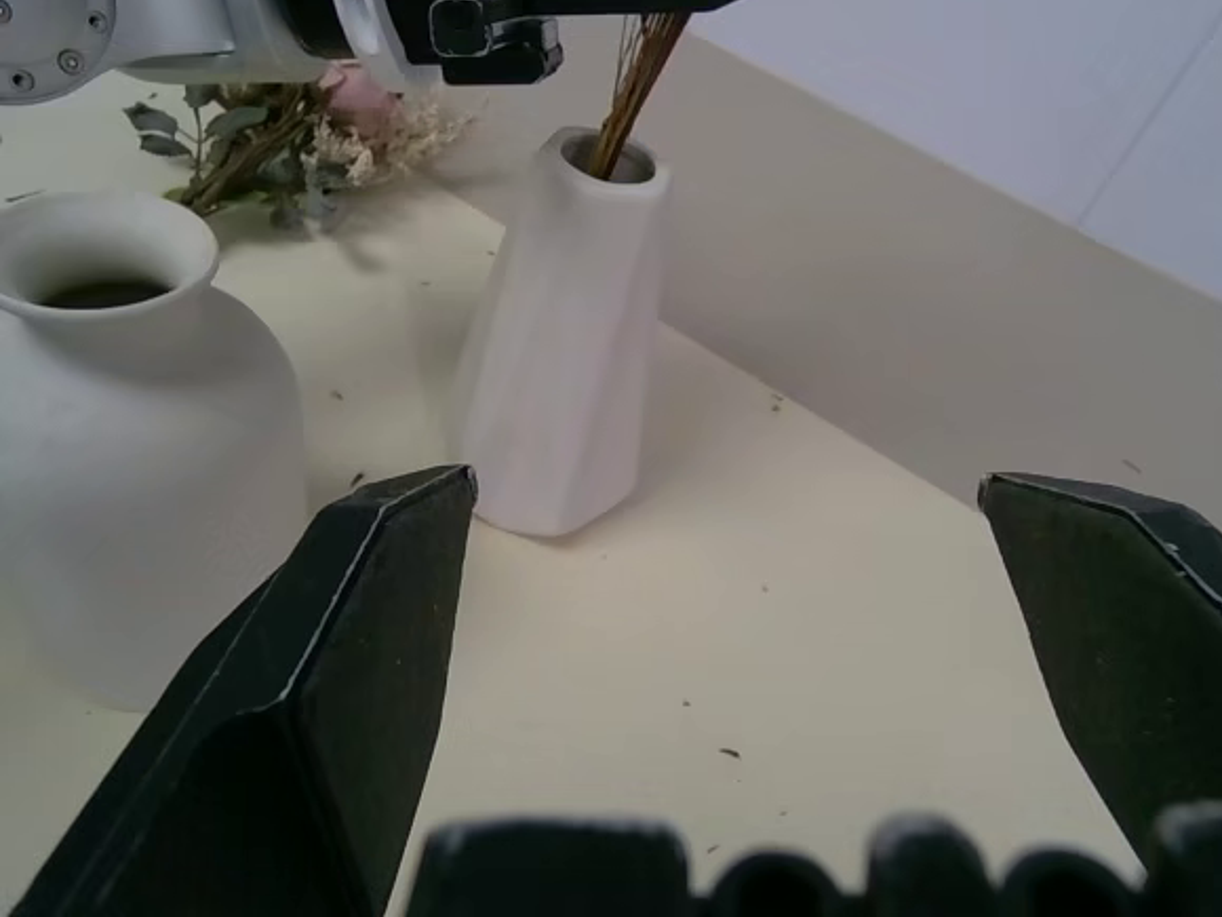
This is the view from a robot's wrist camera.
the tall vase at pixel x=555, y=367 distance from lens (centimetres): 28
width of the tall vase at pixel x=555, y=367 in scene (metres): 0.06
